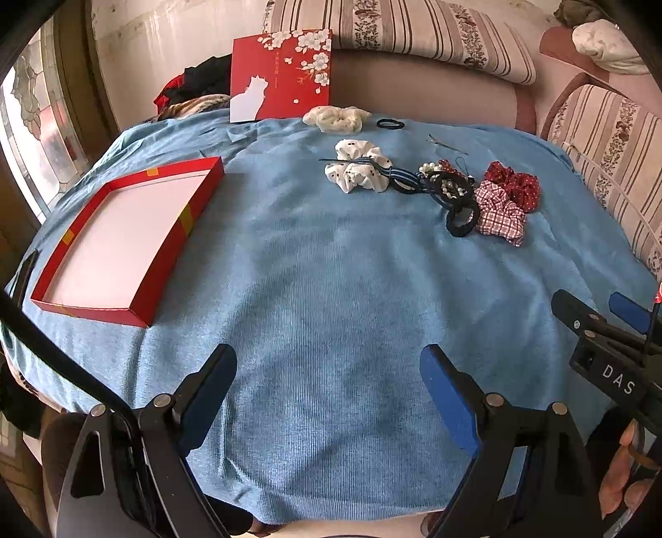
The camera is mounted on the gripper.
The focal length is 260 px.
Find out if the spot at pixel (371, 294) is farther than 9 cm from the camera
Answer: Yep.
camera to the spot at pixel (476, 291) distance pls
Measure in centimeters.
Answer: Roughly 20.1 cm.
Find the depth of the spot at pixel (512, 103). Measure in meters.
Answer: Roughly 0.445 m.
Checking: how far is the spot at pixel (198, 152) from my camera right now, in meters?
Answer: Roughly 0.387 m.
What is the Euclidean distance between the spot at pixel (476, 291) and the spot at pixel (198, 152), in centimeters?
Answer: Roughly 48.5 cm.
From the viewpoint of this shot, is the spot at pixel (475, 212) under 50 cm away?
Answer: Yep.
